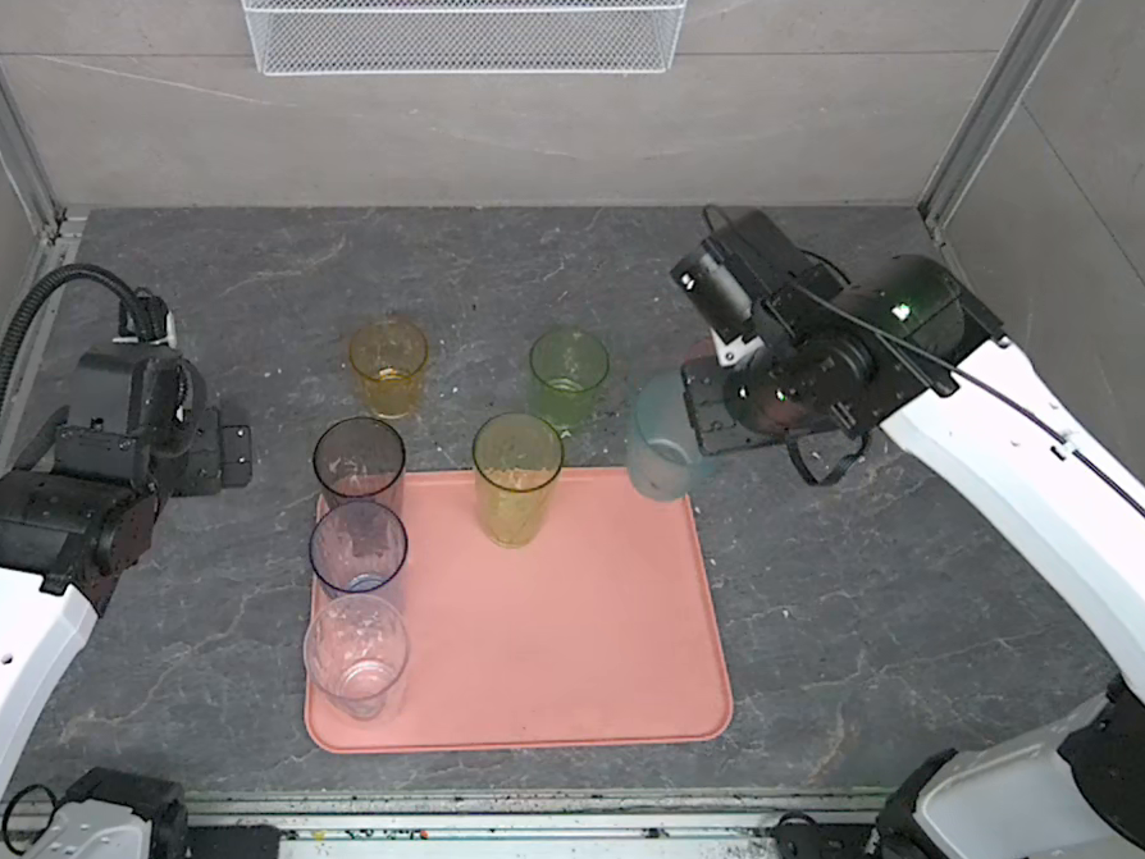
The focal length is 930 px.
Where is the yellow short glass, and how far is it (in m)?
(392, 383), 0.972 m
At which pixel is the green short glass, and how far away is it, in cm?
(565, 378), 104.4 cm
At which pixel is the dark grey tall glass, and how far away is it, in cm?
(366, 456), 81.2 cm
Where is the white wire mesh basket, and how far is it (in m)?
(313, 5), 0.903 m
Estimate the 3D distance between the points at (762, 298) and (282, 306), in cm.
71.8
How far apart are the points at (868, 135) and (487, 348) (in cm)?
56.6
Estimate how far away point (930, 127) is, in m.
1.187
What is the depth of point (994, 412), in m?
0.450
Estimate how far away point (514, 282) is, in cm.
116.8
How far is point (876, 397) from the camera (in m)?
0.485
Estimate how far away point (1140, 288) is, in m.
0.932
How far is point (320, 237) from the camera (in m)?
1.210
